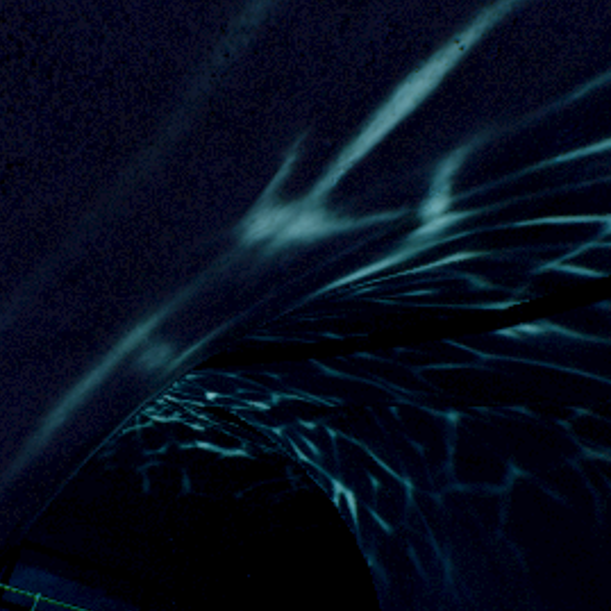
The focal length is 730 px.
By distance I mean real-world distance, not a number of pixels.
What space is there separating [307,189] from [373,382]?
3.46 m

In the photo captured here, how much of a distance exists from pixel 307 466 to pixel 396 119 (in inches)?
240

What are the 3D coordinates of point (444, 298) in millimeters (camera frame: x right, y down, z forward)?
(583, -6, 3404)

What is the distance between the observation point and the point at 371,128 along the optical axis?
1.39 metres

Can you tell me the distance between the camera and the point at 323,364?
4.77 meters

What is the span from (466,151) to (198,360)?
86cm

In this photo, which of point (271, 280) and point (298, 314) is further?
point (298, 314)

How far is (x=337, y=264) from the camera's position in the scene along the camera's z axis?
195cm

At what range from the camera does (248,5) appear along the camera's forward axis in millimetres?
1040

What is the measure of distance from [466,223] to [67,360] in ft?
4.15

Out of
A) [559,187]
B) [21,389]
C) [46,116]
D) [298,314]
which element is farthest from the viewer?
[298,314]

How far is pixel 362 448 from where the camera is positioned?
20.7 ft

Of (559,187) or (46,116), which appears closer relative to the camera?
(46,116)

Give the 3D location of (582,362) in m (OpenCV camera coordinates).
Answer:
(1.20, 0.28, 3.52)

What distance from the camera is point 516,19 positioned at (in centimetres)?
134

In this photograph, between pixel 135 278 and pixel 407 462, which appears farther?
pixel 407 462

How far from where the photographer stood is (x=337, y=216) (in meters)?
1.64

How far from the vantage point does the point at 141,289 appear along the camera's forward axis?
131 centimetres

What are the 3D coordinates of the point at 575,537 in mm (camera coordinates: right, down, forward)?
(1717, 1545, 4987)

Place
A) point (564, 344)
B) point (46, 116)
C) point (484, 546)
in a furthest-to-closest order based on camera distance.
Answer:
point (484, 546), point (564, 344), point (46, 116)

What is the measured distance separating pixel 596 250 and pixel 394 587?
186 inches

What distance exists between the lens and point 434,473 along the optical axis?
19.0 ft

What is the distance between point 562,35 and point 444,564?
5.37 m
